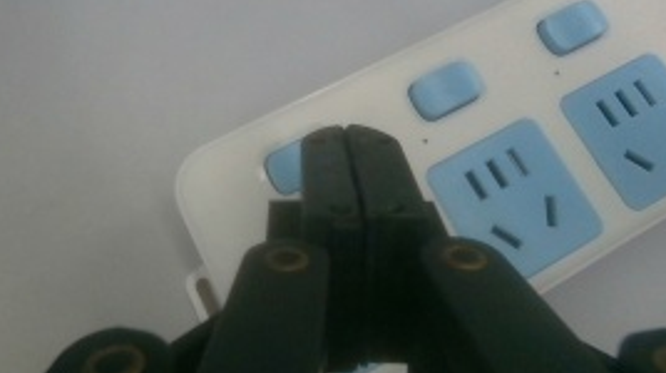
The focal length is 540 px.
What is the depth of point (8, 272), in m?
0.153
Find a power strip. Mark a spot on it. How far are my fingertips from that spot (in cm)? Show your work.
Where the fingertips would meet: pixel (340, 165), depth ≈ 11.2 cm
Power strip: pixel (592, 103), depth ≈ 14.5 cm
Ahead = object depth − fingertip depth = 14.5 − 11.2 = 3.3 cm
Right of the fingertips ≈ 7.1 cm
Down from the fingertips ≈ -1.5 cm
Distance = √(ahead² + right² + down²) = √(3.3² + 7.1² + (-1.5)²) = 8.0 cm
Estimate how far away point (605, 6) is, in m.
0.154
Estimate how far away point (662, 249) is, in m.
0.164
